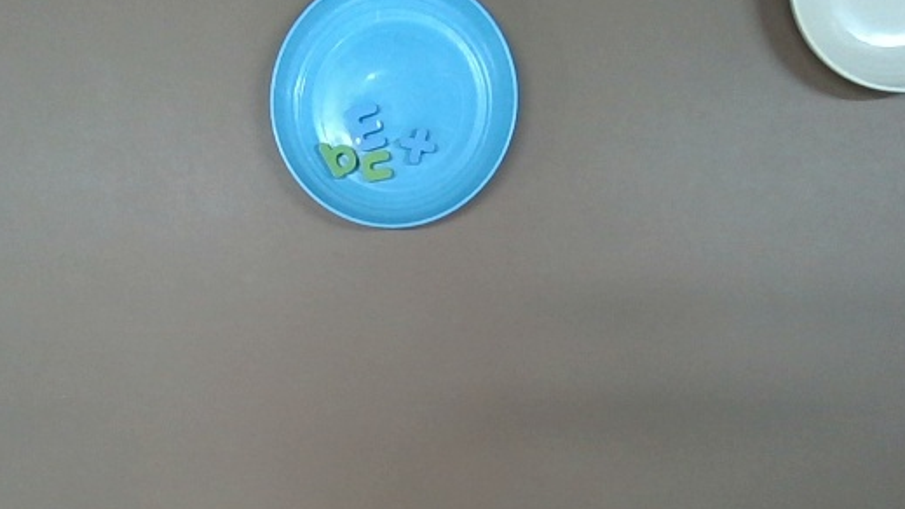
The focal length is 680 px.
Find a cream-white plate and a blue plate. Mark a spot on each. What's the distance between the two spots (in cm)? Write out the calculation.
Cream-white plate: pixel (862, 4), depth ≈ 53.1 cm
Blue plate: pixel (400, 54), depth ≈ 55.4 cm
Offset across the image ≈ 36.5 cm
Depth offset = 55.4 - 53.1 = 2.3 cm
Total distance = √(offset across the image² + depth offset²) = √(36.5² + 2.3²) = 36.6 cm
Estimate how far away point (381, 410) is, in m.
0.62
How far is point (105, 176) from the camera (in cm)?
59.0
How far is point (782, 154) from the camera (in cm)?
56.1
